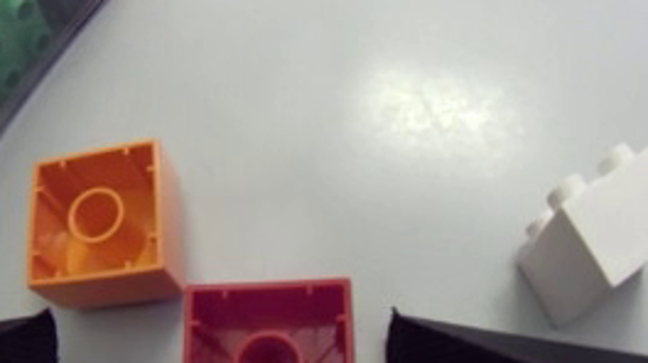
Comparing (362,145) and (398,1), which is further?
(398,1)

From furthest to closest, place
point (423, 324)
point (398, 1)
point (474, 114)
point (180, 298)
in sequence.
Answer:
1. point (398, 1)
2. point (474, 114)
3. point (180, 298)
4. point (423, 324)

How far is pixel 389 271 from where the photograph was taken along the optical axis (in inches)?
5.01

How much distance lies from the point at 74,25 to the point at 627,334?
18.4 cm

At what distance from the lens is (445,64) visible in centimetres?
15.5

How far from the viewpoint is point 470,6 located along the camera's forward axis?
0.544 ft

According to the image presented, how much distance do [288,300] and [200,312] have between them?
18mm

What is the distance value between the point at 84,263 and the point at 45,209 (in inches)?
0.63

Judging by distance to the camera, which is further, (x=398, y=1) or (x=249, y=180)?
(x=398, y=1)

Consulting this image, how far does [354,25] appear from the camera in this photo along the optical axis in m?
0.16

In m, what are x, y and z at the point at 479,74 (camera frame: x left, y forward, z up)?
(-0.045, 0.153, 0.030)

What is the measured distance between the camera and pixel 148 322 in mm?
123

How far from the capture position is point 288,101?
15.1 cm

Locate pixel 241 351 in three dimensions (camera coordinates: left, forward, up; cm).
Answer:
(1.5, 10.0, -3.2)

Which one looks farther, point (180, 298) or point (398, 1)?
point (398, 1)

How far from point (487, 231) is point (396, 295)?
28 mm

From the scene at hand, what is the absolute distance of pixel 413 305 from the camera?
0.405ft

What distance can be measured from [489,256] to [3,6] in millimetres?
142

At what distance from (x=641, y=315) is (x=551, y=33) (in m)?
0.09

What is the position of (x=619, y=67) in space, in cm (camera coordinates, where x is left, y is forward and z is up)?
(-9.3, 15.3, 3.4)

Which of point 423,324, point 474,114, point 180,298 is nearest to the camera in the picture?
point 423,324

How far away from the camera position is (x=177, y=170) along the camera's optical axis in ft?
0.47

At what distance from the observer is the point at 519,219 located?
13.2 centimetres
